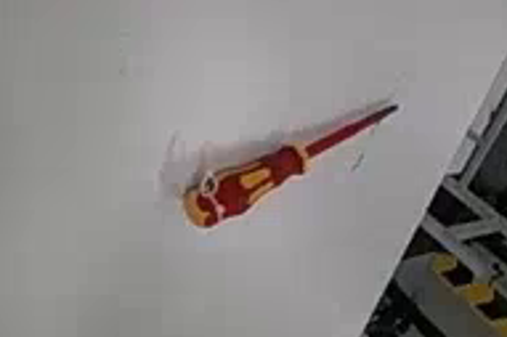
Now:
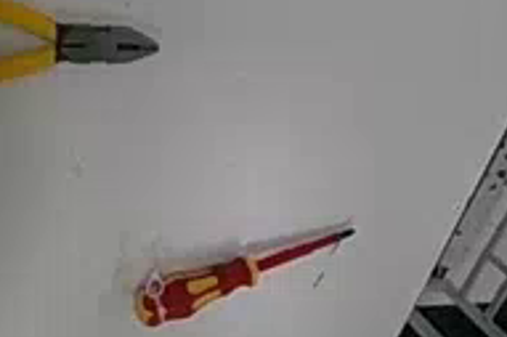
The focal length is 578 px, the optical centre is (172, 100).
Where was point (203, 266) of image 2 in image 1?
[251, 160]
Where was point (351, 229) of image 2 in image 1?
[394, 105]
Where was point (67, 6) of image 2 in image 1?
out of view
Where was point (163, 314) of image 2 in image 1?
[220, 212]
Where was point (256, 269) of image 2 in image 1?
[306, 155]
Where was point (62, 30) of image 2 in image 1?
out of view
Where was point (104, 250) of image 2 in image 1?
[152, 153]
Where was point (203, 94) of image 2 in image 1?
out of view
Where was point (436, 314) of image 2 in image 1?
hidden
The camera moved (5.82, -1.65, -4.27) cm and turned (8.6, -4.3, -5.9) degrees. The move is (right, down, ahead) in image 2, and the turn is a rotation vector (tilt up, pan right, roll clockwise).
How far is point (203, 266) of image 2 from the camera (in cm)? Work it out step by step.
Match in image 1: (251, 160)
Lens distortion: small
Without the rotation = (251, 160) rotated by (-8.6, 4.3, 5.9) degrees = (287, 262)
Parallax in x = 287 − 203 = 84 px
Pixels from centre = 287 − 172 = 115 px
Depth = (focal length × move right − pixels from centre × move ahead) ÷ parallax = (578 × 5.82 − 115 × (-4.27)) ÷ 84 = (3363.96 − (-491.05)) ÷ 84 = 3855.01 ÷ 84 = 45.9 cm
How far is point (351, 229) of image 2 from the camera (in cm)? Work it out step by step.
Match in image 1: (394, 105)
Lens distortion: small
Without the rotation = (394, 105) rotated by (-8.6, 4.3, 5.9) degrees = (443, 220)
Parallax in x = 443 − 351 = 92 px
Pixels from centre = 443 − 172 = 271 px
Depth = (focal length × move right − pixels from centre × move ahead) ÷ parallax = (578 × 5.82 − 271 × (-4.27)) ÷ 92 = (3363.96 − (-1157.17)) ÷ 92 = 4521.13 ÷ 92 = 49.1 cm
